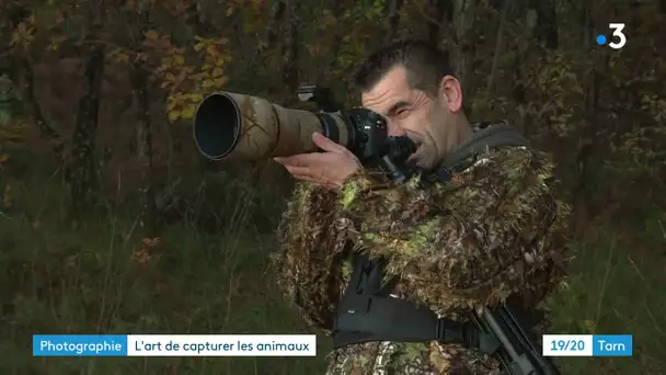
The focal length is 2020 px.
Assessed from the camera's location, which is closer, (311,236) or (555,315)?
(311,236)

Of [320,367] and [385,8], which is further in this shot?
[385,8]

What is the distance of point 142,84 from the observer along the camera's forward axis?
1212 centimetres

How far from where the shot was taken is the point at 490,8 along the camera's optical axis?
1328cm

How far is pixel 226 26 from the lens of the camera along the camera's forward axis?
12430 millimetres

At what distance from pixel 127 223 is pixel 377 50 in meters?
7.47

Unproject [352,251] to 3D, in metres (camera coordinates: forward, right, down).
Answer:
(4.80, 0.05, 0.15)

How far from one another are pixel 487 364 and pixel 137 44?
758cm

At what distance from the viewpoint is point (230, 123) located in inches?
155

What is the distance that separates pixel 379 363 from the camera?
4.44 m

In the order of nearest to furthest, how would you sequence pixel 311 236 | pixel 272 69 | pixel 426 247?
pixel 426 247 → pixel 311 236 → pixel 272 69

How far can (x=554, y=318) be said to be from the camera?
10.5 m

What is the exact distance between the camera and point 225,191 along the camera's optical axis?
41.8 ft

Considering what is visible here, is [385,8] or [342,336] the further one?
[385,8]

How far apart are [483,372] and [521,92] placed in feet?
29.0

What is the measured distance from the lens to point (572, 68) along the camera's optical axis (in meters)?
13.0

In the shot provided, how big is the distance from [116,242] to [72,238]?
271mm

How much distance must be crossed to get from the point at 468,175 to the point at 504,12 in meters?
9.38

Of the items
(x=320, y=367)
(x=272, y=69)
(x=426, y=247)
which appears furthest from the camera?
(x=272, y=69)

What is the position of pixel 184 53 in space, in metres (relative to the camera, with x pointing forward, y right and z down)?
(11.59, -0.85, -0.77)

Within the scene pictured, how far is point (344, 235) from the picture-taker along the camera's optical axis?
4.80 m

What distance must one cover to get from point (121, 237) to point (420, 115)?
728cm

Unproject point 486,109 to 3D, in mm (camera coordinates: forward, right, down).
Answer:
(12906, 983, -500)
